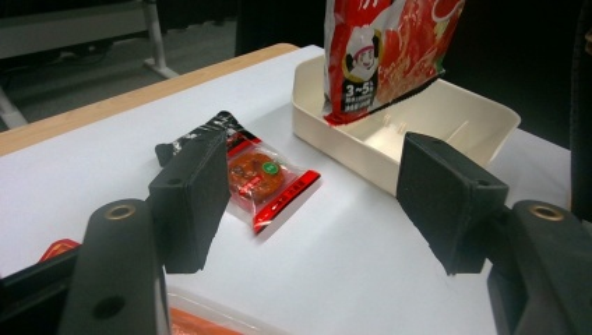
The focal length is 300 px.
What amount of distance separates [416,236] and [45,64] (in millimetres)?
2197

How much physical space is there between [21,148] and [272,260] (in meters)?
0.317

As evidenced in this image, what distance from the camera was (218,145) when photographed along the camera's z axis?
9.6 cm

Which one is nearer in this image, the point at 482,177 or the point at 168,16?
the point at 482,177

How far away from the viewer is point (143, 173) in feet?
1.065

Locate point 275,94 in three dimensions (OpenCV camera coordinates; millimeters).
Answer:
(-33, -118, 487)

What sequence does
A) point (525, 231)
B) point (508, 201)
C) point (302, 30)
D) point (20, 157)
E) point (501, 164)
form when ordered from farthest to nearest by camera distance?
point (302, 30), point (501, 164), point (508, 201), point (20, 157), point (525, 231)

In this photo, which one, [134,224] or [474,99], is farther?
[474,99]

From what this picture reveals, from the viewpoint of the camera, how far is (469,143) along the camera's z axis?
37.8cm

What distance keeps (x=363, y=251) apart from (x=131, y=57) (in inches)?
83.49

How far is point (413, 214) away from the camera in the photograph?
10.0 cm

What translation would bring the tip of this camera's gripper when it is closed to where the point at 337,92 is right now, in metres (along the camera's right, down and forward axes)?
(0.031, -0.060, 0.153)

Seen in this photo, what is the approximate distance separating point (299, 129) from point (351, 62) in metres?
0.154

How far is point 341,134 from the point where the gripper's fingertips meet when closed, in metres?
0.237

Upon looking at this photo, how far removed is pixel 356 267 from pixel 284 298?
0.237 feet

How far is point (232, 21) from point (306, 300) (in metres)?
2.800

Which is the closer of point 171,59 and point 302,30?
point 302,30

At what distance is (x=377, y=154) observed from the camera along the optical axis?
318mm

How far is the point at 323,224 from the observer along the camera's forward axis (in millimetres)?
305

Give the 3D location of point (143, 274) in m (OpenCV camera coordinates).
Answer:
(-0.027, 0.019, 0.054)

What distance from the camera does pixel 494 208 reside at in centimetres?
7.5

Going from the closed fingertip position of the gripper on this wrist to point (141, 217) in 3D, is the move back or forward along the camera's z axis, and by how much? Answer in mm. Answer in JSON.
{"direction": "back", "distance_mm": 38}

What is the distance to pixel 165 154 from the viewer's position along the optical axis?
0.317 m

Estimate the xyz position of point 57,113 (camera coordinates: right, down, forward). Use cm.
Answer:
(-112.3, -25.5, 141.7)

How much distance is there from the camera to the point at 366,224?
0.311 m

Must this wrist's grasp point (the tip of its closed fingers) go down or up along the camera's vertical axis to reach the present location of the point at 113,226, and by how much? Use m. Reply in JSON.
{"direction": "down", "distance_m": 0.018}

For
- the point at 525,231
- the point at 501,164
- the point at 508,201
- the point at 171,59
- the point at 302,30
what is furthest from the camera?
the point at 171,59
